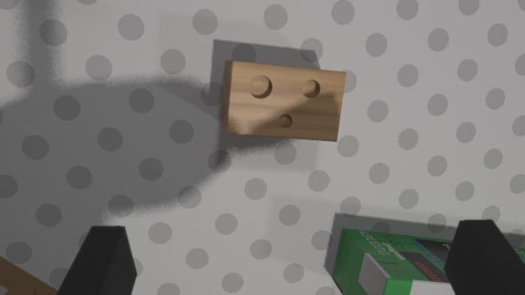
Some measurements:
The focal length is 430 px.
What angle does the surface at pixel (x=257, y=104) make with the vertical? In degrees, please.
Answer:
90°.
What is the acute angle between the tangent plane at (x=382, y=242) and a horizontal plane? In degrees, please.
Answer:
90°.
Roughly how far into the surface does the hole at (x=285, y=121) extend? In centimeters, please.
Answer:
0.3 centimetres.
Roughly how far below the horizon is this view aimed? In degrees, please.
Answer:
75°.
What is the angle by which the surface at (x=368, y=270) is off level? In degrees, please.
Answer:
90°.
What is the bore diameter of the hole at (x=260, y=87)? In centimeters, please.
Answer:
1.3 centimetres.
